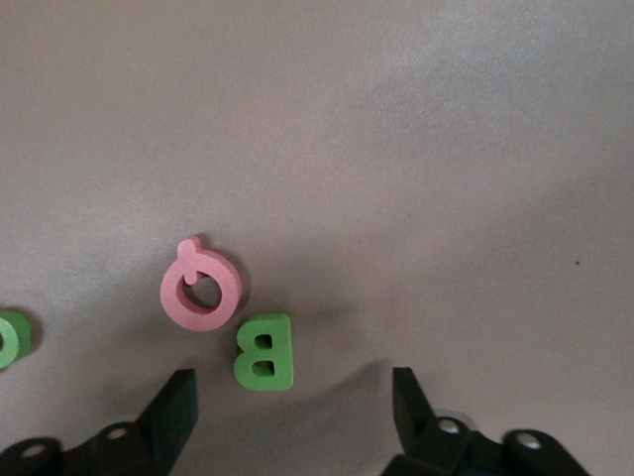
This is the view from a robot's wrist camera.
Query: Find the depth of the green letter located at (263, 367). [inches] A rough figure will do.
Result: Roughly 6in
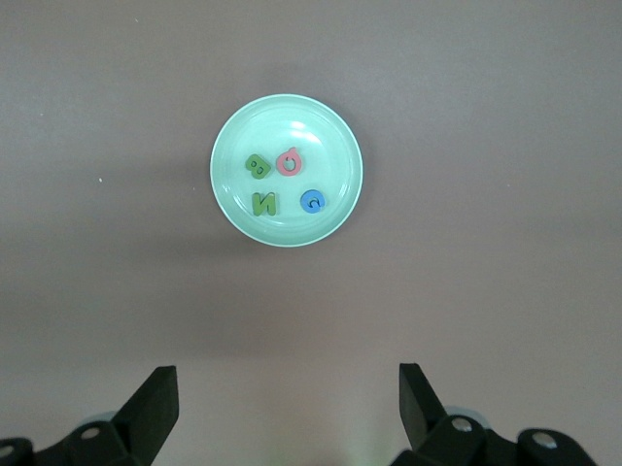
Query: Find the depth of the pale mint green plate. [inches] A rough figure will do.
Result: Roughly 19in
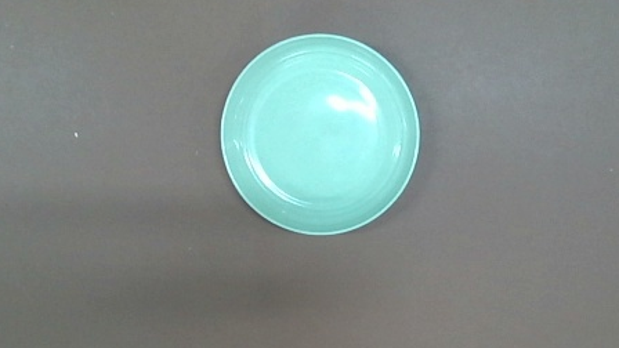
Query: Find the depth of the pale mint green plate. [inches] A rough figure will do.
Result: Roughly 22in
